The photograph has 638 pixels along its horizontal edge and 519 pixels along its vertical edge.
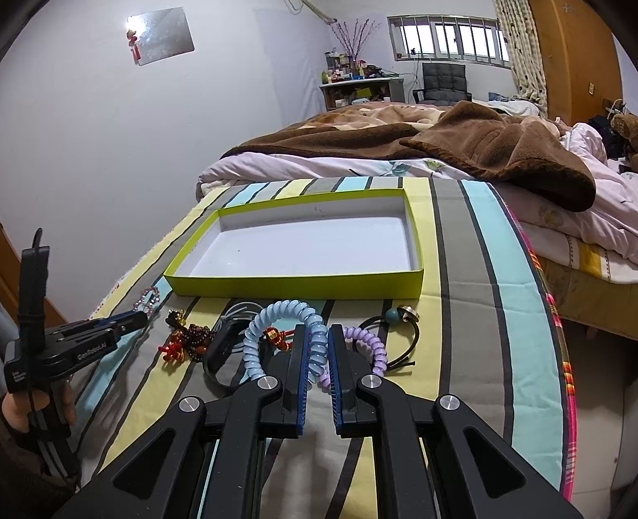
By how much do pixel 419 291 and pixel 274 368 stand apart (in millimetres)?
155

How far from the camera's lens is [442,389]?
141 millimetres

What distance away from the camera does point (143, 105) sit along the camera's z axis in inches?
35.92

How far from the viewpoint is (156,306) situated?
0.852ft

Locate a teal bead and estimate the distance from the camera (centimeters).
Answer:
[391, 315], 19.0 centimeters

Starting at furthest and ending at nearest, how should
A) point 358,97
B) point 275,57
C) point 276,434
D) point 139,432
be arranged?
point 358,97
point 275,57
point 139,432
point 276,434

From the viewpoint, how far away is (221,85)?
4.184ft

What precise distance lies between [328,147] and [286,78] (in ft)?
5.122

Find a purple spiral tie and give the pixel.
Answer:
(368, 349)

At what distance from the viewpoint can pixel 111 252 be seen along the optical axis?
3.244 feet

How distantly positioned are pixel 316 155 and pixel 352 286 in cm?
60.9

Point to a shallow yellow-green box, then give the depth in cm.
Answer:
(297,281), 21.6 cm

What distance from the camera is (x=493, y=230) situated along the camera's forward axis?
0.250 m

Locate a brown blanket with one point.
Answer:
(461,145)

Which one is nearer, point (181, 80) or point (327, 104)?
point (181, 80)

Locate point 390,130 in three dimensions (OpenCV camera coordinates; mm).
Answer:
(228, -410, 708)

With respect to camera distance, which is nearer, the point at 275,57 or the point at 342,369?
the point at 342,369

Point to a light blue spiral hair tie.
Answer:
[285,329]

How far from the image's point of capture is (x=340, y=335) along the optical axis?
0.352 ft

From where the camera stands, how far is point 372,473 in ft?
0.357

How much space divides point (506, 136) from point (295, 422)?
2.173 ft

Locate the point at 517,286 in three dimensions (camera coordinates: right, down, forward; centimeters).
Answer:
(18.7, 2.3, 18.3)
